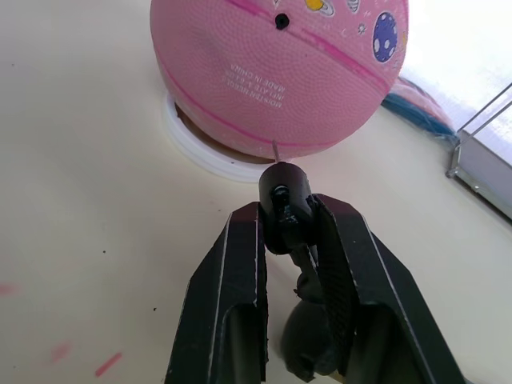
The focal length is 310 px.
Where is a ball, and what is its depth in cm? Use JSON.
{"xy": [292, 72], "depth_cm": 15.7}
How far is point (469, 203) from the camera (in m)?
0.456
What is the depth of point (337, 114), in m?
0.182
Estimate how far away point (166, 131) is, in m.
0.252
